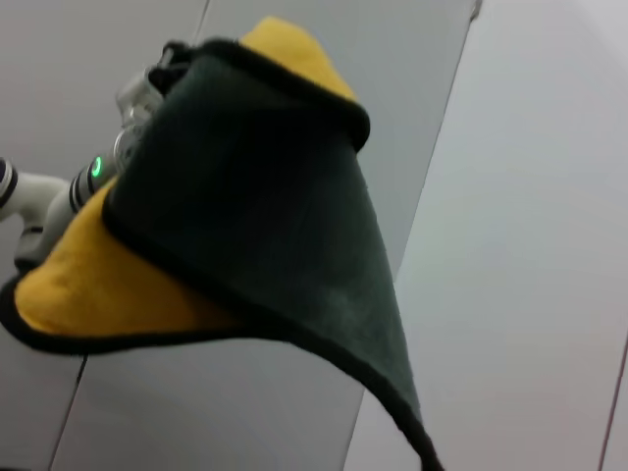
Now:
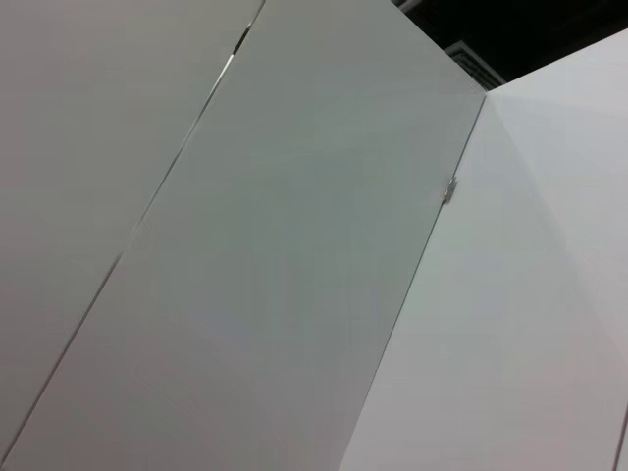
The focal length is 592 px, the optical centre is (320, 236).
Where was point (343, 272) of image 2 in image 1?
[382, 94]
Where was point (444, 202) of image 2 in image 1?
[472, 18]
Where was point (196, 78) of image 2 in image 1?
out of view
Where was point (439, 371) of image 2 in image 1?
[482, 172]
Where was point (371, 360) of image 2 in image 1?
[416, 176]
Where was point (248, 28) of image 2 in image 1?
out of view
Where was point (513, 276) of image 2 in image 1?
[549, 70]
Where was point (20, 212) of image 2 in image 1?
[79, 60]
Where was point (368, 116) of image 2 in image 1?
out of view
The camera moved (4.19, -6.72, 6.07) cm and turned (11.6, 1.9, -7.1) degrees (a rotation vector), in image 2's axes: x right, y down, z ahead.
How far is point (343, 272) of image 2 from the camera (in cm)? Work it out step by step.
Match in image 1: (382, 94)
Lens distortion: small
Without the rotation = (382, 94) rotated by (-11.6, -1.9, 7.1) degrees = (370, 224)
Disparity in y = 224 - 272 = -48 px
Pixels from centre = 224 - 236 = -12 px
Depth = (focal length * move down - pixels from centre * move ahead) / disparity = (592 * (-6.72) - (-12) * 6.07) / (-48) = (-3978.24 - (-72.84)) / (-48) = -3905.4 / (-48) = 81.4 cm
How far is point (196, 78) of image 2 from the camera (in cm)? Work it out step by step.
Match in image 1: out of view, so can't triangulate
Depth: about 74.3 cm
